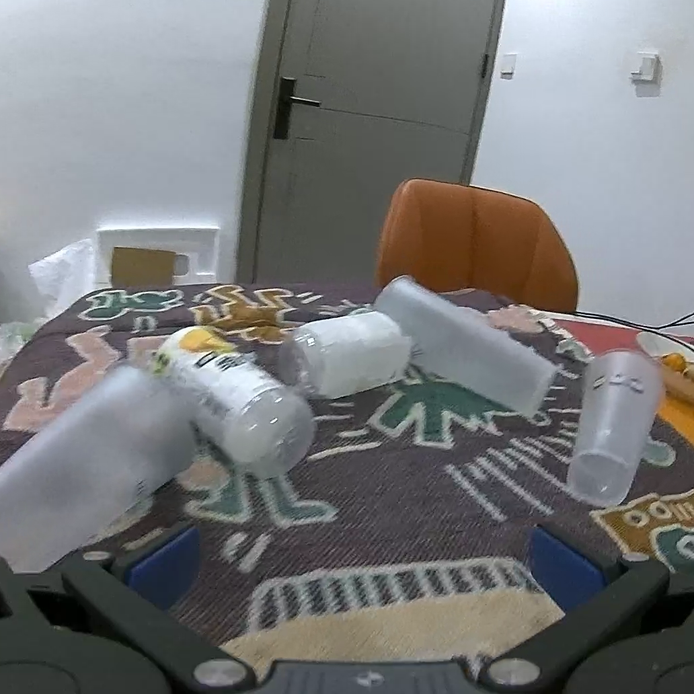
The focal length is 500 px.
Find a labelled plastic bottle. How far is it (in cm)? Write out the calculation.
Position in the image: (258, 420)
Edge pixels: (202, 431), (263, 369)
Size in the image = √((263 - 202)² + (431 - 369)²) = 87 px
Actual size ≈ 5.9 cm
Depth = focal length · actual size / size in the image = 500 · 5.9 / 87 = 33.9 cm
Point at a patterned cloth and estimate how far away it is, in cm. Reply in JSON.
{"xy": [389, 547], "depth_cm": 29.9}
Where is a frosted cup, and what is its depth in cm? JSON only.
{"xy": [625, 387], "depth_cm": 39.0}
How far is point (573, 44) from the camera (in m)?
1.144
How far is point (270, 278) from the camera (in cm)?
181.5
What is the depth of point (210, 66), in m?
1.331
